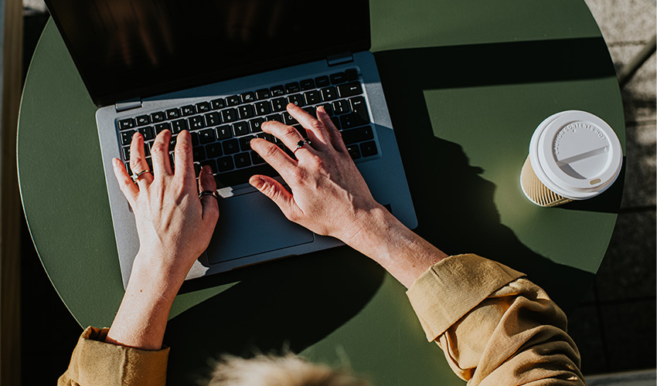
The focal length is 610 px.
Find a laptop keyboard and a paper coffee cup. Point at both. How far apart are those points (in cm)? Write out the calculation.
Laptop keyboard: pixel (246, 120), depth: about 66.3 cm
Paper coffee cup: pixel (570, 159), depth: about 57.1 cm
Difference across the image: about 31.9 cm
Depth difference = 66.3 - 57.1 = 9.2 cm
Total distance = sqrt(difference across the image^2 + depth difference^2) = sqrt(31.9^2 + 9.2^2) = 33.2 cm
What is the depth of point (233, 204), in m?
0.645
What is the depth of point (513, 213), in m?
0.653
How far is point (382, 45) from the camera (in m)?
0.702
